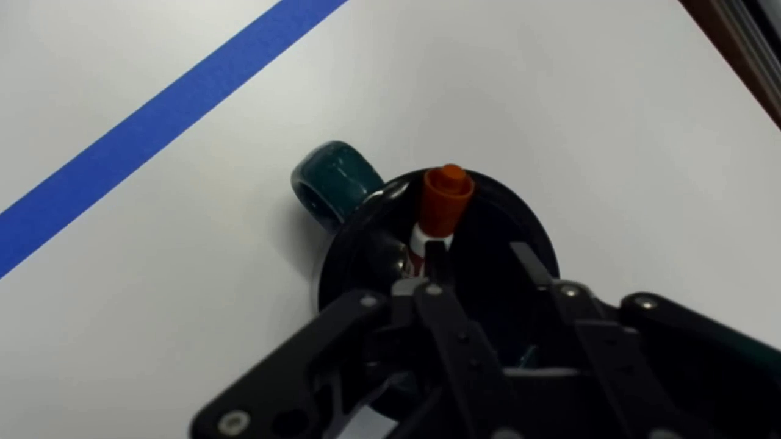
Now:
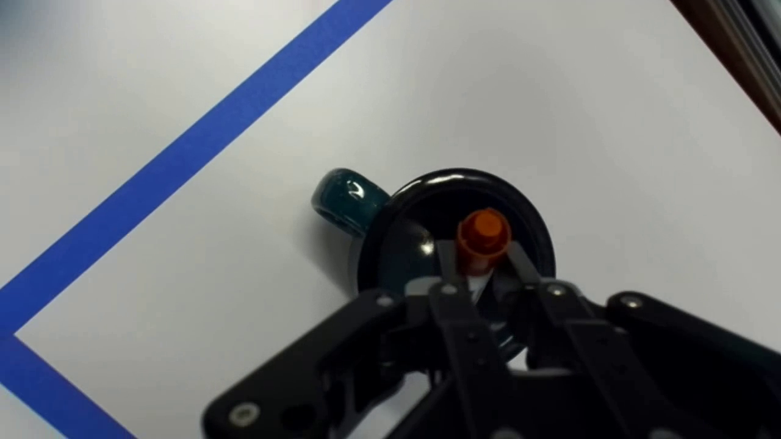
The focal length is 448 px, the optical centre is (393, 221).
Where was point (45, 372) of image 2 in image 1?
out of view
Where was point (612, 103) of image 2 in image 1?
[614, 94]
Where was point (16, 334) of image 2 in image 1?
out of view
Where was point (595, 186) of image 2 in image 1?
[597, 182]
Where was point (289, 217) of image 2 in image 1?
[259, 211]
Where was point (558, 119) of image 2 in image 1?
[557, 109]
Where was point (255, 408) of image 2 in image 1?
on the gripper
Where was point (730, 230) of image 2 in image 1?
[738, 232]
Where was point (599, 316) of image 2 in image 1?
on the gripper
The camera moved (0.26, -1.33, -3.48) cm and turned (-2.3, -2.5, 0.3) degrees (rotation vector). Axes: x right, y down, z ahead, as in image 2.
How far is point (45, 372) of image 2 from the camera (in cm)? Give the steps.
In image 1: out of view, so can't triangulate
Depth by eye ≈ 26.5 cm
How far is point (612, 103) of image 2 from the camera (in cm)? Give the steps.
In image 1: (614, 94)
Lens distortion: small
Corrected for the turn = (614, 94) rotated by (2.3, 2.5, -0.3) degrees = (641, 70)
Shift in y = 70 - 103 = -33 px
Pixels from centre = 70 - 221 = -151 px
Depth = (focal length * move down - pixels from centre * move ahead) / shift = (448 * (-1.33) - (-151) * (-3.48)) / (-33) = (-595.84 - 525.48) / (-33) = -1121.32 / (-33) = 34.0 cm
